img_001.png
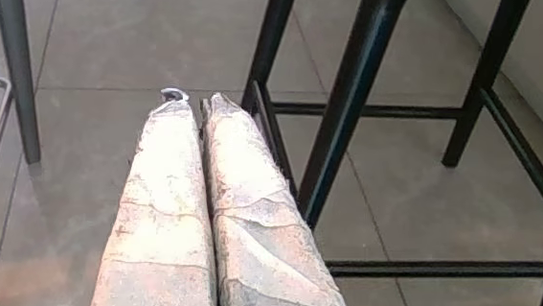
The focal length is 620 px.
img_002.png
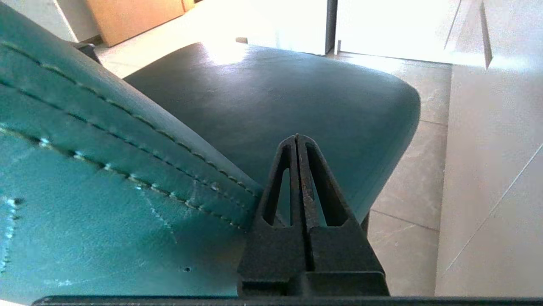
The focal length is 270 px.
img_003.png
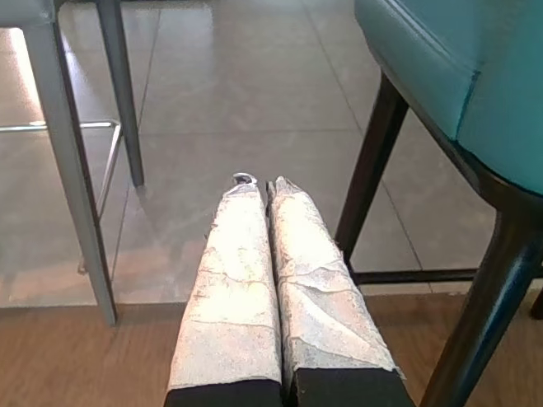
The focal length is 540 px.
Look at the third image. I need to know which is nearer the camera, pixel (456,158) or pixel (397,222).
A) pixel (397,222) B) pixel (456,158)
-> B
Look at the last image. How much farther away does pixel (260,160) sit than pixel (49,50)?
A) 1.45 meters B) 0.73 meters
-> B
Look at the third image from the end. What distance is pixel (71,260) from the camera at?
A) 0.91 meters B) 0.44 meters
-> A
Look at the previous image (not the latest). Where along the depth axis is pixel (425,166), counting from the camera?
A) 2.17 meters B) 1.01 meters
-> B
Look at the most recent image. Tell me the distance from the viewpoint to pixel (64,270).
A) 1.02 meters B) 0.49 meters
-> A
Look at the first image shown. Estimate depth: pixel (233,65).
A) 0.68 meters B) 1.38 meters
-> B
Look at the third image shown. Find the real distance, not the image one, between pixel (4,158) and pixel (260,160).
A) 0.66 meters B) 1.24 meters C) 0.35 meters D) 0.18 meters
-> A
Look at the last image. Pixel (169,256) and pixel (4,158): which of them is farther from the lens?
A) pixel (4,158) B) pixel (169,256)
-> A
